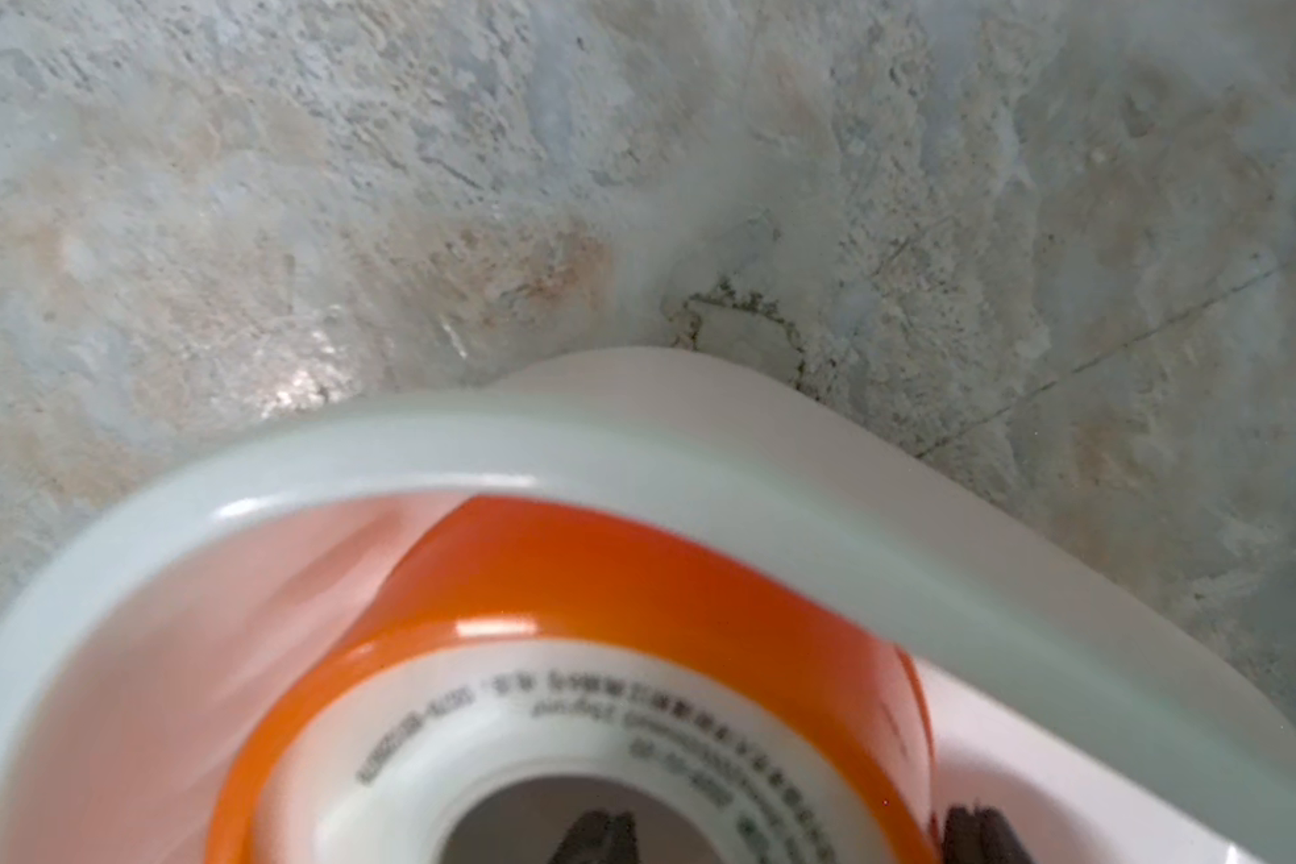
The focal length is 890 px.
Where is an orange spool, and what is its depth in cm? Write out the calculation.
Location: (564, 651)
Endpoints: (214, 818), (929, 832)
Apparent span = √((929 − 214)² + (832 − 818)²) = 715 px
Physical span ≈ 6.3 cm
Depth = focal length × physical span / apparent span = 890 × 6.3 / 715 = 7.8 cm
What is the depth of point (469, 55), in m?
0.116
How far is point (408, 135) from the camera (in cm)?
11.9
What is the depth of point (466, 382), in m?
0.130
